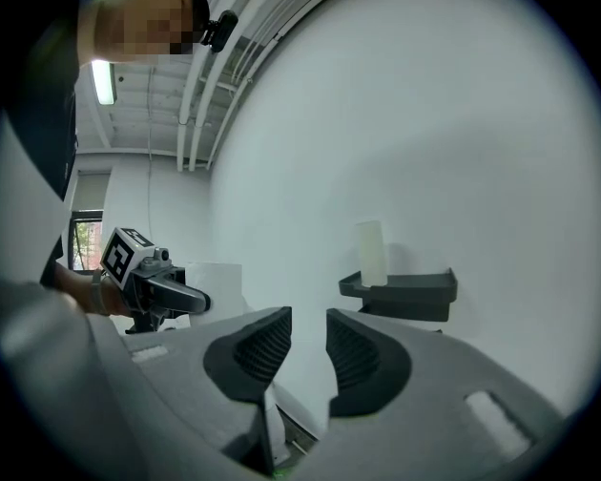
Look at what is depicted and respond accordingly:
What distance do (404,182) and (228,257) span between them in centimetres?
115.0

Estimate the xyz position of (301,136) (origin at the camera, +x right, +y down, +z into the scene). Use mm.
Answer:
(3, -341, 414)

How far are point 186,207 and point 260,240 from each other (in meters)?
1.98

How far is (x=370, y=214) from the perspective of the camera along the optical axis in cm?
27.1

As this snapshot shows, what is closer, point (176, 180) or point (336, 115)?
point (336, 115)

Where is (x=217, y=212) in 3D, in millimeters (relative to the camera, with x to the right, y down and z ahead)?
(-892, -297, 1411)

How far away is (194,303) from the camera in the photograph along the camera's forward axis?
0.15m

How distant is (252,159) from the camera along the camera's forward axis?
28.48 inches

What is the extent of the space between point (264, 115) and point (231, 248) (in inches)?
34.82

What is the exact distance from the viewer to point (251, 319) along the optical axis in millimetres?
78

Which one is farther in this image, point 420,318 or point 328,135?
point 328,135

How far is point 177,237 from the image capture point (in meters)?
1.69

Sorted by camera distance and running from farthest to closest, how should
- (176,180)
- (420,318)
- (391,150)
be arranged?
(176,180) > (391,150) > (420,318)

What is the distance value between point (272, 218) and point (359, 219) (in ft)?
1.17

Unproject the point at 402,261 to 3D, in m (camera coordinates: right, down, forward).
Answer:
(0.183, 0.040, 0.228)

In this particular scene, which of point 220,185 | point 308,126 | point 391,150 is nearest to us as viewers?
point 391,150

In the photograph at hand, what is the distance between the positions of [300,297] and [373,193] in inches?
14.14

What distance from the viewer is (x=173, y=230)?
165.4 cm

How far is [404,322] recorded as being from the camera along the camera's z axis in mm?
216

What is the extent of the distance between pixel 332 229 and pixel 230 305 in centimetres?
26.5

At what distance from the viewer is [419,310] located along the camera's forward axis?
196 millimetres

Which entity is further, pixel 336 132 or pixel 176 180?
pixel 176 180

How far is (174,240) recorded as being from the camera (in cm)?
164.8
